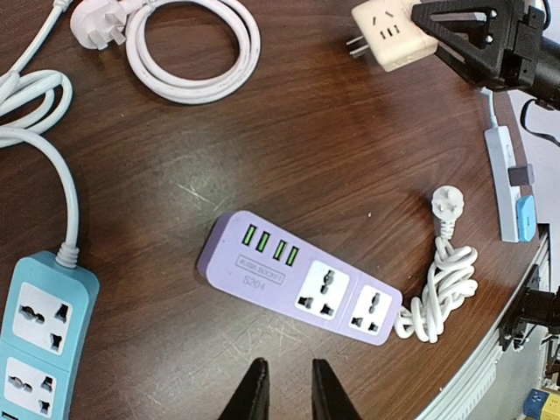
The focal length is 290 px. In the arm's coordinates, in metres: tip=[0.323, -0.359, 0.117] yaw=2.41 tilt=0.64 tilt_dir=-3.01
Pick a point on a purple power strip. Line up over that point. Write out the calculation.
Purple power strip: at (251, 260)
Spot straight below the gripper: (219, 303)
Error right in the image ≈ 0.012 m
Error up in the image ≈ 0.033 m
Image right, in the arm's axes = (cos(yaw), sin(yaw)) = (cos(2.41), sin(2.41)) = (-0.744, 0.668)
Image up, in the arm's axes = (-sin(yaw), cos(yaw)) = (-0.668, -0.744)
Move = error right × image right + error up × image up = 0.012 × (-0.744, 0.668) + 0.033 × (-0.668, -0.744) = (-0.031, -0.017) m
New position = tip + move = (0.323, -0.359) + (-0.031, -0.017) = (0.292, -0.376) m
Length of the move = √((-0.031)² + (-0.017)²) = 0.035 m
Already lined up (within 0.02 m)? 0.035 ≥ 0.02, so no
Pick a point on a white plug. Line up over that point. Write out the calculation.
White plug: at (397, 43)
Spot straight below the gripper: (219, 303)
Error right in the image ≈ 0.116 m
Error up in the image ≈ 0.197 m
Image right, in the arm's axes = (cos(yaw), sin(yaw)) = (cos(2.41), sin(2.41)) = (-0.744, 0.668)
Image up, in the arm's axes = (-sin(yaw), cos(yaw)) = (-0.668, -0.744)
Move = error right × image right + error up × image up = 0.116 × (-0.744, 0.668) + 0.197 × (-0.668, -0.744) = (-0.218, -0.069) m
New position = tip + move = (0.323, -0.359) + (-0.218, -0.069) = (0.105, -0.428) m
Length of the move = √((-0.218)² + (-0.069)²) = 0.229 m
Already lined up (within 0.02 m)? 0.229 ≥ 0.02, so no
